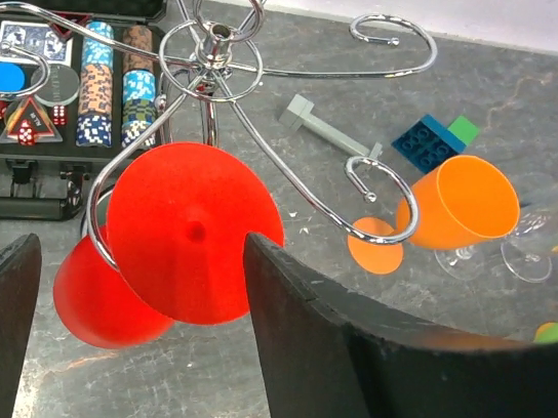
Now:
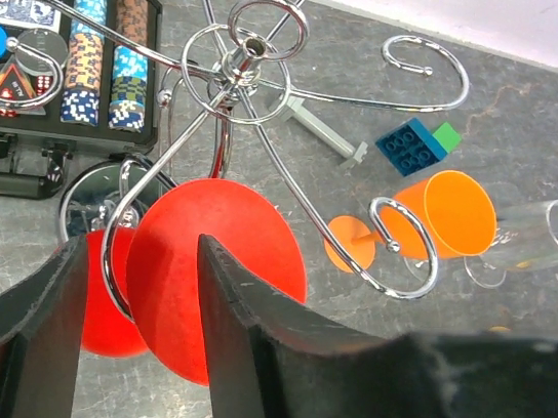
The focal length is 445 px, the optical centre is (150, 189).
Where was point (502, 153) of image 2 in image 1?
[530, 143]
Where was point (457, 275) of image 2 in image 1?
[497, 270]
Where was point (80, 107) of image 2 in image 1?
[93, 130]
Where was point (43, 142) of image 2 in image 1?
[61, 166]
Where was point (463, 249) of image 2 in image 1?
[485, 232]
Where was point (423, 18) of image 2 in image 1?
[428, 22]
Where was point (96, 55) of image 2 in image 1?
[106, 83]
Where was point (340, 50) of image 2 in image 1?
[345, 59]
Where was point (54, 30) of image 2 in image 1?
[66, 64]
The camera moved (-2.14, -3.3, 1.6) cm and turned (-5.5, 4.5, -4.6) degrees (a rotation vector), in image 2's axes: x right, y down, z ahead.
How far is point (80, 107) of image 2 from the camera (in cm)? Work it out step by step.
Match in image 1: (93, 130)
Lens distortion: small
Without the rotation = (93, 130) rotated by (5.5, -4.5, 4.6) degrees = (63, 79)
Parallax in y = 79 - 107 = -28 px
Pixels from centre = 79 - 189 = -110 px
Depth = (focal length · move down - pixels from centre · move ahead) / parallax = (445 · (-3.3) - (-110) · 1.6) / (-28) = (-1468.5 - (-176)) / (-28) = -1292.5 / (-28) = 46.2 cm
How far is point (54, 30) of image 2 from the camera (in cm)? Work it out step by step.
Match in image 1: (66, 64)
Lens distortion: small
Without the rotation = (66, 64) rotated by (5.5, -4.5, 4.6) degrees = (38, 6)
Parallax in y = 6 - 30 = -24 px
Pixels from centre = 6 - 189 = -183 px
Depth = (focal length · move down - pixels from centre · move ahead) / parallax = (445 · (-3.3) - (-183) · 1.6) / (-24) = (-1468.5 - (-292.8)) / (-24) = -1175.7 / (-24) = 49.0 cm
